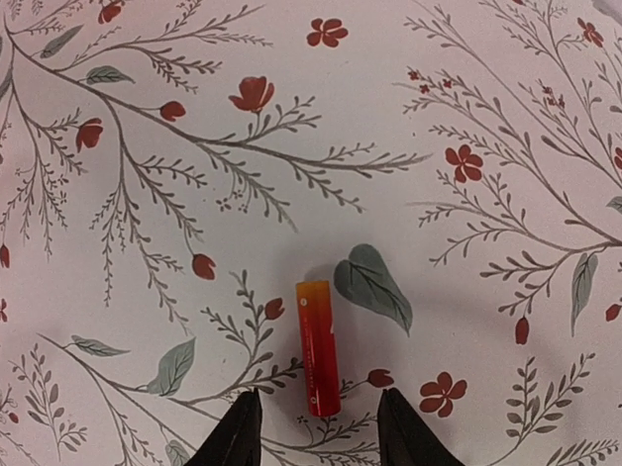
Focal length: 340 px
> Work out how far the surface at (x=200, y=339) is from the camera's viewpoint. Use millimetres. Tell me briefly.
The depth is 107 millimeters.
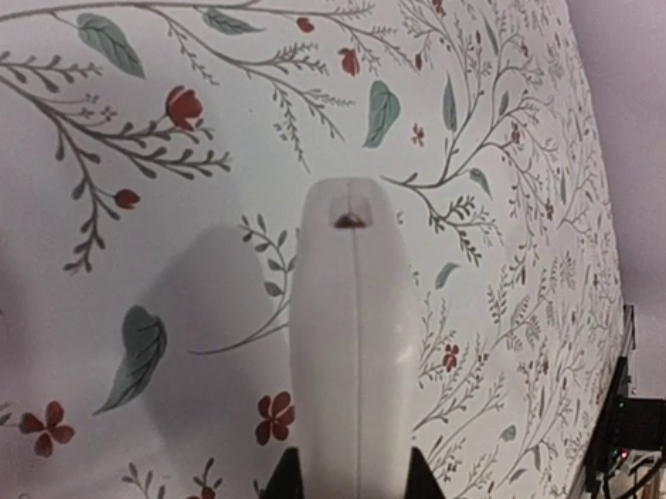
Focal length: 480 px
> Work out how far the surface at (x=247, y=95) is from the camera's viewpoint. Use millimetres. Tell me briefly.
The depth is 139 millimeters.
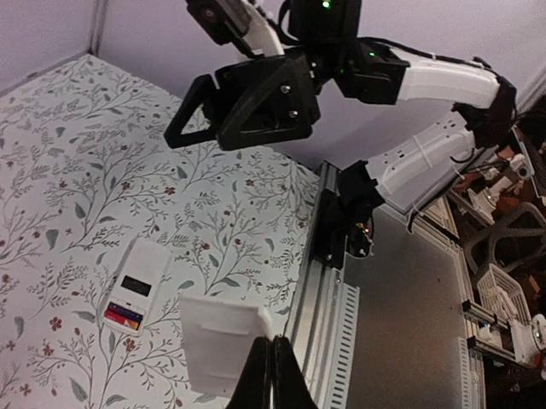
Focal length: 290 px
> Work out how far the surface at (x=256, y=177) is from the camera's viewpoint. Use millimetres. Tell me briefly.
The depth is 588 millimeters.
